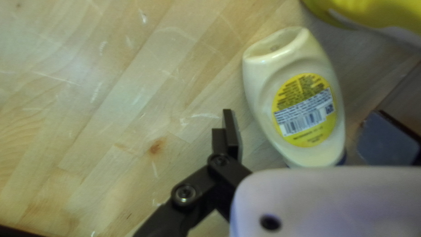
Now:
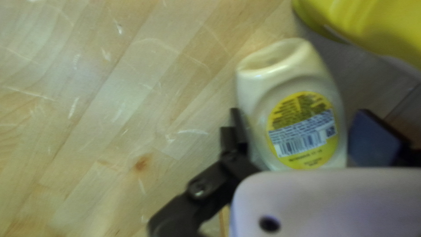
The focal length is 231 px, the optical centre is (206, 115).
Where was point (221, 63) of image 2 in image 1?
[234, 51]
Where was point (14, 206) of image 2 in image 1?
[32, 190]
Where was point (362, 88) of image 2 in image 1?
[360, 75]
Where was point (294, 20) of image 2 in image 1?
[301, 11]
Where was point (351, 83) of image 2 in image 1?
[350, 71]
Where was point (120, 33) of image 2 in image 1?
[144, 22]
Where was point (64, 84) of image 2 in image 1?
[89, 70]
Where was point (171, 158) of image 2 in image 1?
[184, 141]
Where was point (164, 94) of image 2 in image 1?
[181, 79]
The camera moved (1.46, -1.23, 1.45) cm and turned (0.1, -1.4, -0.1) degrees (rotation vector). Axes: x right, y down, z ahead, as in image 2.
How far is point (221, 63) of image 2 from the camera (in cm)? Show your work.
Match in image 1: (234, 51)
Lens distortion: small
Without the rotation = (234, 51) rotated by (-0.1, 1.4, 0.1) degrees = (240, 51)
Shift in x = 240 − 221 = 19 px
Pixels from centre = 240 − 206 = 34 px
Depth = (focal length × move right − pixels from centre × move ahead) ÷ shift = (231 × 1.46 − 34 × 1.45) ÷ 19 = (337.26 − 49.3) ÷ 19 = 287.96 ÷ 19 = 15.2 cm
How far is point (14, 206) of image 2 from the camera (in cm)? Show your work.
Match in image 1: (32, 190)
Lens distortion: small
Without the rotation = (32, 190) rotated by (-0.1, 1.4, 0.1) degrees = (40, 189)
Shift in x = 40 − 14 = 26 px
Pixels from centre = 40 − 206 = -166 px
Depth = (focal length × move right − pixels from centre × move ahead) ÷ shift = (231 × 1.46 − (-166) × 1.45) ÷ 26 = (337.26 − (-240.7)) ÷ 26 = 577.96 ÷ 26 = 22.2 cm
